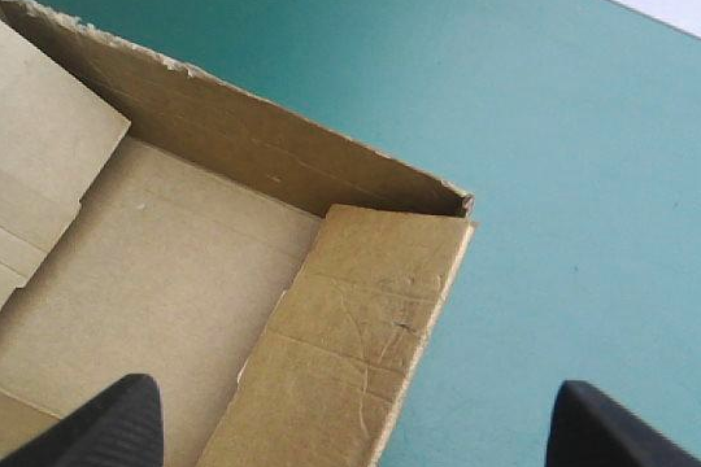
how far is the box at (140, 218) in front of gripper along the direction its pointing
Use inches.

about 11.5 in

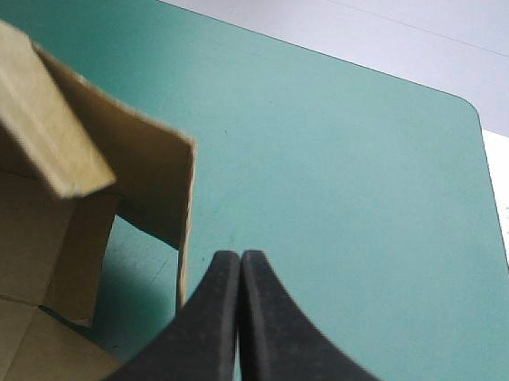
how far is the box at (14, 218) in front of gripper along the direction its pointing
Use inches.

about 9.5 in

